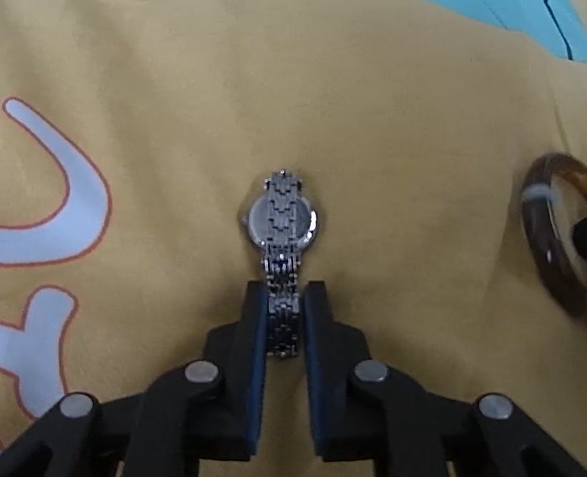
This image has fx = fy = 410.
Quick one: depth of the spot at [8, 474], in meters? Approx. 0.047 m.
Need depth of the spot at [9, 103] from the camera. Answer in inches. Approx. 4.6 in.
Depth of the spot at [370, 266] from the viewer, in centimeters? Approx. 12.1 cm.
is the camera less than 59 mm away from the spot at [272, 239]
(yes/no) No.
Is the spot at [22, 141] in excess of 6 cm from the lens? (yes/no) Yes.
